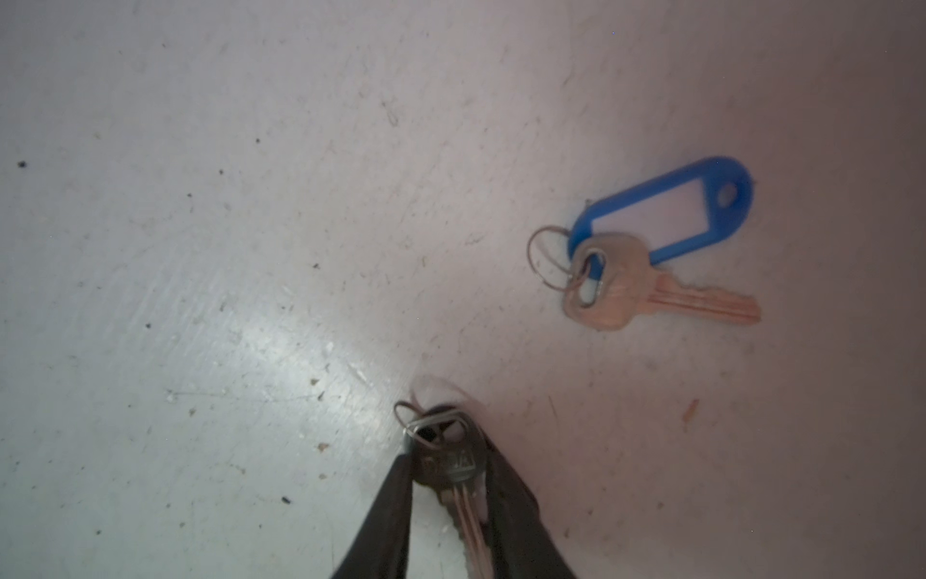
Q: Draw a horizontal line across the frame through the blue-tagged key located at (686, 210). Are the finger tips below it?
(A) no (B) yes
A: (B) yes
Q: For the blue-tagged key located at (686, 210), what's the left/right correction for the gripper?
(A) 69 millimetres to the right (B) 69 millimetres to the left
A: (A) 69 millimetres to the right
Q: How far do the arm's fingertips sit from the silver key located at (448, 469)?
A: 6 millimetres
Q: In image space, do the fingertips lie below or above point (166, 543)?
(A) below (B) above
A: (B) above
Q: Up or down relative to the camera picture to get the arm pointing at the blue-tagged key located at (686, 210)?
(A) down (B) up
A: (B) up
